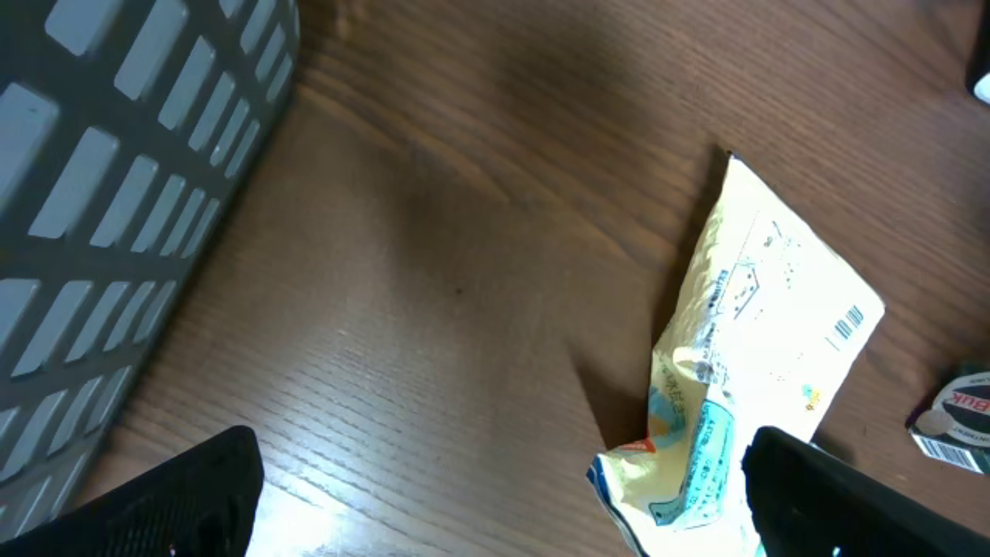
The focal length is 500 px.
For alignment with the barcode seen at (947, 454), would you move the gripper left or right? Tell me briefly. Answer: Right for the barcode seen at (947, 454).
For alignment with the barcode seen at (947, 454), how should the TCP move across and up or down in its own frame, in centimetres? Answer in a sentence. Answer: Shift 27.6 centimeters right and 15.9 centimeters down.
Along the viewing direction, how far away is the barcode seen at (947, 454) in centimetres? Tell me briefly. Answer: Depth: 30.6 centimeters.
